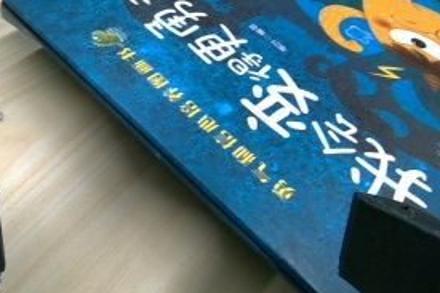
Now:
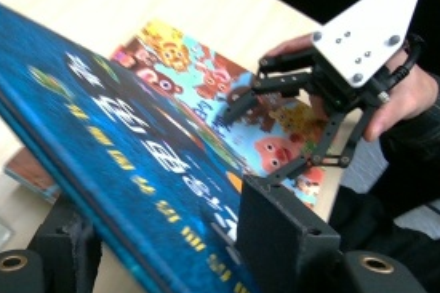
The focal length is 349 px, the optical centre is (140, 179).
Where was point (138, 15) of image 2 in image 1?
out of view
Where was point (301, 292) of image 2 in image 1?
on the gripper
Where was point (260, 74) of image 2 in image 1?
out of view
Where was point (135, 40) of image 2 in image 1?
out of view
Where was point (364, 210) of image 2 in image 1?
out of view
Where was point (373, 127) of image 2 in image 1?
out of view
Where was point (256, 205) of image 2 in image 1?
on the gripper
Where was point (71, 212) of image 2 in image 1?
on the gripper
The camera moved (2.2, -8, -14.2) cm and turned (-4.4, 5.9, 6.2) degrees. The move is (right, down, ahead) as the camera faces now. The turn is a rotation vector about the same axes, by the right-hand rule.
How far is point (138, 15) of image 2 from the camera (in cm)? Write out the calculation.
Same point in image 1: out of view, so can't triangulate
Depth by eye ≈ 46.7 cm
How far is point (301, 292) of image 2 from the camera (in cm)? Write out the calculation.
Same point in image 1: it moves with the camera, so can't triangulate
Depth by eye ≈ 7.5 cm
